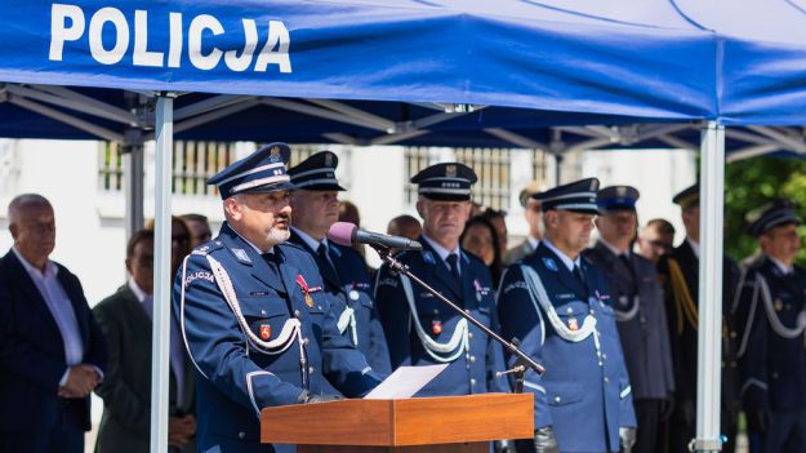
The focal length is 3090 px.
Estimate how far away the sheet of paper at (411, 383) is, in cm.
923.6
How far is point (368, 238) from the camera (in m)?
9.68
